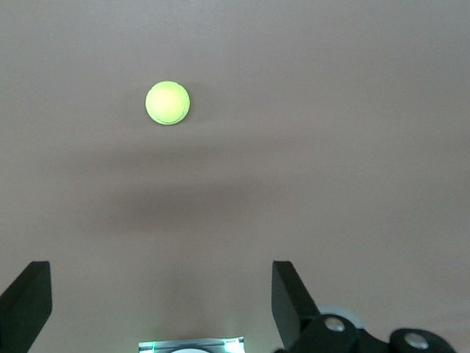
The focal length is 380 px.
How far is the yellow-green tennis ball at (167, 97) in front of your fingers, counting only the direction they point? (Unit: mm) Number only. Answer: 385
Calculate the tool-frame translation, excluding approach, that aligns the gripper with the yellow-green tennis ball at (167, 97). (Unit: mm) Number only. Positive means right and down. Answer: (-18, -69)
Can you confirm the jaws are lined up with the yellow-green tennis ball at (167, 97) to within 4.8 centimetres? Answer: no
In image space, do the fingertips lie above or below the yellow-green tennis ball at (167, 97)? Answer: below
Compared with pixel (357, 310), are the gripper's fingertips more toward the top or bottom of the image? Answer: top
